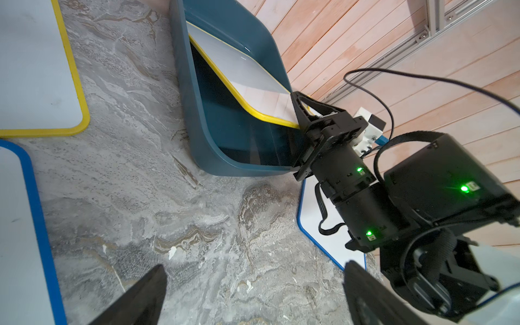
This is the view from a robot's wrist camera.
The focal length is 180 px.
(1) How far is the blue-rimmed whiteboard at (40,290) in front of your fingers, counting only the gripper's forward direction?
Solution: 2.1 cm
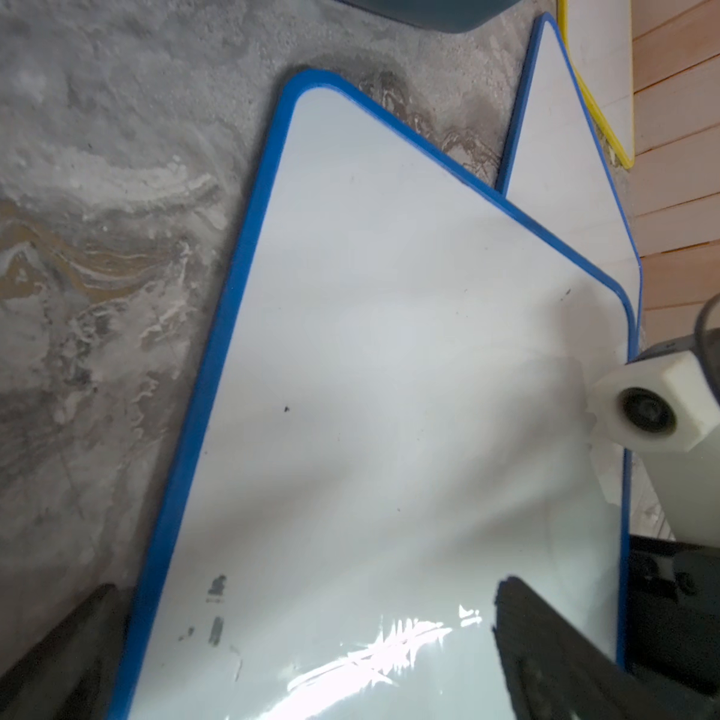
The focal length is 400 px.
(2) How far is the blue-rimmed whiteboard at (394,468) in front of your fingers, counting only the gripper's forward direction?
Solution: 5.6 cm
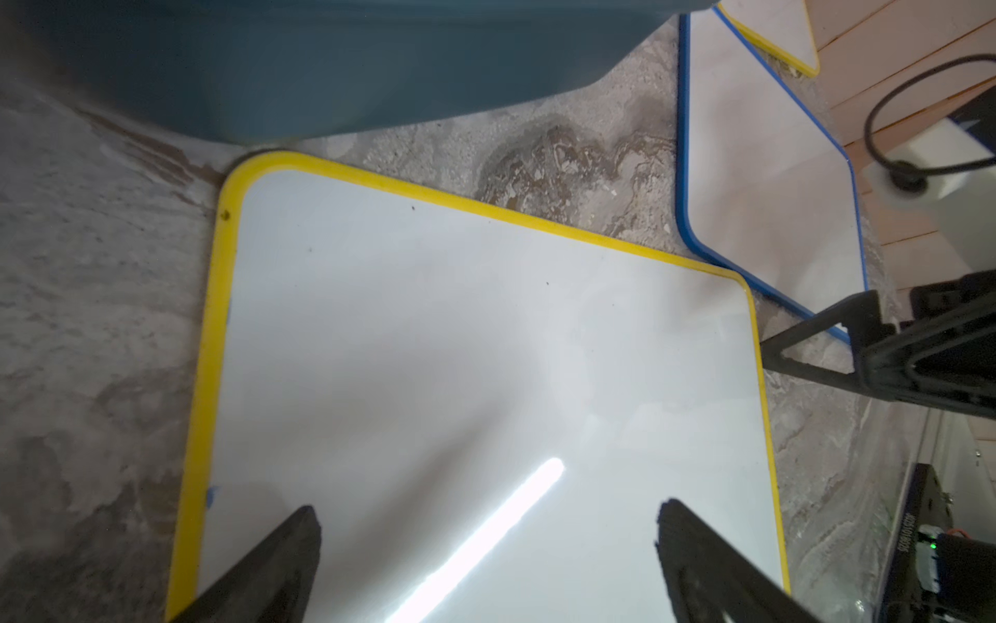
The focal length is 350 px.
(3) How far is the board at (475,375) in front of your fingers, counting only the gripper's forward direction?
Solution: 5.3 cm
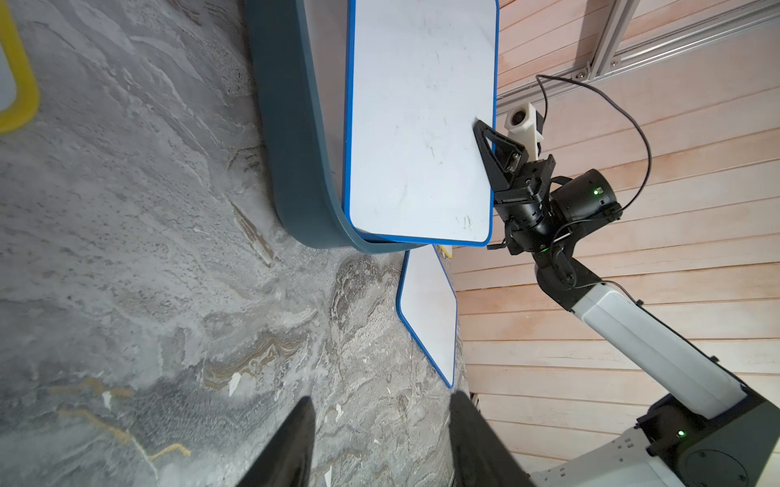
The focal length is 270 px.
(4) How far is the blue-rimmed whiteboard at (423,48) in front of your fingers, counting only the gripper's forward direction?
Solution: 24.9 cm
